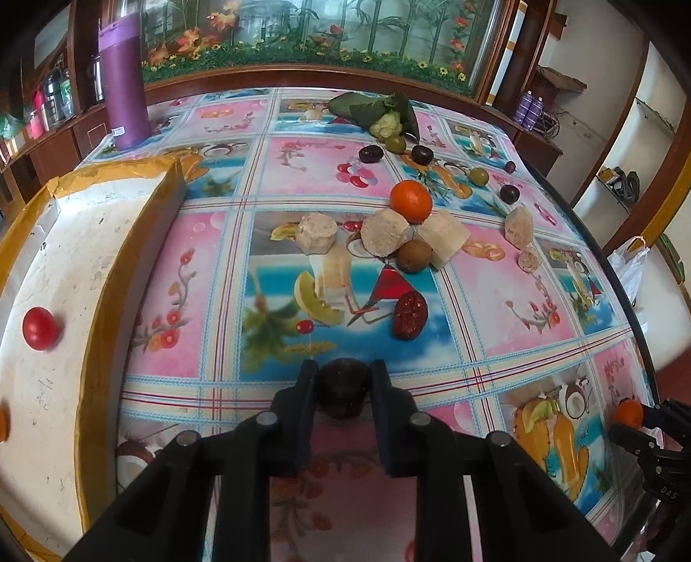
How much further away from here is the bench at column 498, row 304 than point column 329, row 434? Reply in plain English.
The bench at column 498, row 304 is farther by 6.7 cm.
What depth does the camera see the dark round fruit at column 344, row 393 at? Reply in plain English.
Maybe 10.2 cm.
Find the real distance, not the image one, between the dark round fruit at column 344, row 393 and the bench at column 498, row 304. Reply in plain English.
The distance is about 13.9 cm.
